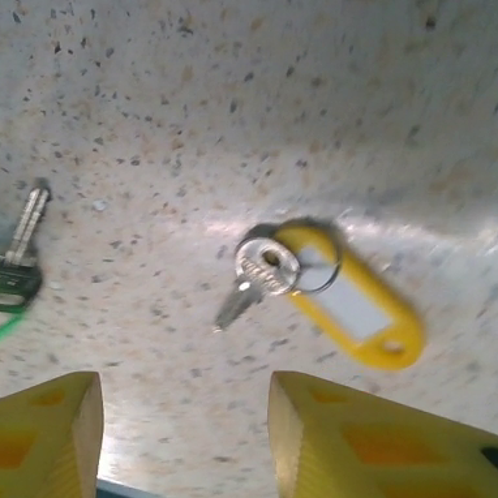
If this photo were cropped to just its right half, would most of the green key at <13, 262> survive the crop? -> no
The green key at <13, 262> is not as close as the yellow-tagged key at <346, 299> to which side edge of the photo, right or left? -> right
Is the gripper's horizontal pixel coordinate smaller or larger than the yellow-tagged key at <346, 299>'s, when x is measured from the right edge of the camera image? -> larger
